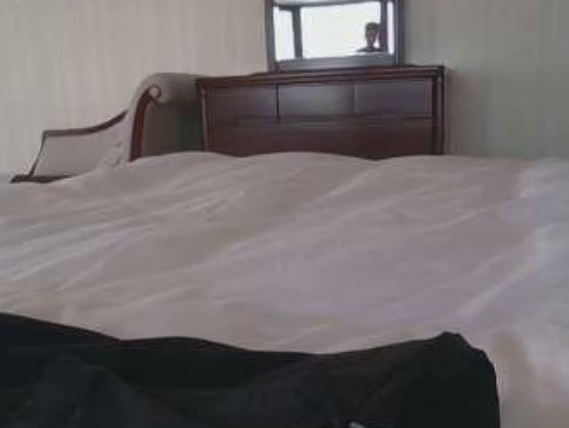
**Question:** What's the distance to pixel (102, 99) from the camera position?
[A] 1.94 m
[B] 0.95 m
[C] 3.98 m
[D] 8.16 m
**Answer:** C

**Question:** does pixel (455, 33) sit closer to the lens than pixel (561, 420) does
[A] No
[B] Yes
**Answer:** A

**Question:** please estimate depth for pixel (225, 340)
[A] 0.92 m
[B] 0.10 m
[C] 0.43 m
[D] 0.20 m
**Answer:** C

